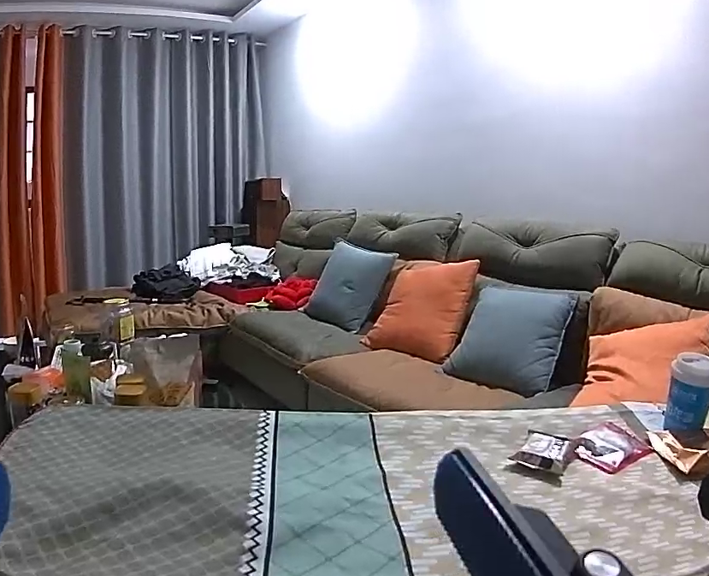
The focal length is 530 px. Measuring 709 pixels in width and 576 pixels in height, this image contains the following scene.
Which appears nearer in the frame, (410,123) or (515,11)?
(515,11)

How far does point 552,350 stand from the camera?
1503mm

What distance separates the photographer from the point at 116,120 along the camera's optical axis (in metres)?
3.204

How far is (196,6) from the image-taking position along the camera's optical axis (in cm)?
315.8

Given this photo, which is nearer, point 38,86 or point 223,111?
point 38,86

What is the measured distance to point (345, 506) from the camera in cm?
32.2

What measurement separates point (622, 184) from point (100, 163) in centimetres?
309.8

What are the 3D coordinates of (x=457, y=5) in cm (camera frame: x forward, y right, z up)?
(227.7, 56.7, 134.6)

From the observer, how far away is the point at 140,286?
2685 mm

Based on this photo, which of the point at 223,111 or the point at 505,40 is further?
the point at 223,111

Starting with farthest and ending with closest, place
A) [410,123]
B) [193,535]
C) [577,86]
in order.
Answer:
[410,123], [577,86], [193,535]

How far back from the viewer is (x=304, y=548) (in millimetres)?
277

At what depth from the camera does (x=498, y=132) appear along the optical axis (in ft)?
7.135

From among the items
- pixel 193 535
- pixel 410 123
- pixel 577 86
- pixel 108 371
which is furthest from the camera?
pixel 410 123

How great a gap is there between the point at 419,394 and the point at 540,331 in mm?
424

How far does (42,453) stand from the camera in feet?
1.086

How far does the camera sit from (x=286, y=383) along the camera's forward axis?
192.8 cm

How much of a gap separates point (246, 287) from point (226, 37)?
206.8 cm

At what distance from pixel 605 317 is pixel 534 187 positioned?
2.454 ft

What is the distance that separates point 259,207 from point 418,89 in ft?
4.700

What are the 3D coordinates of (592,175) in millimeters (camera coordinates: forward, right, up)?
(1803, 908, 410)

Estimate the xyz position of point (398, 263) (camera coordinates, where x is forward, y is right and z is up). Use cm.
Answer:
(220.8, 18.8, 10.3)

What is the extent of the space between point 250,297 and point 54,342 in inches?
46.25
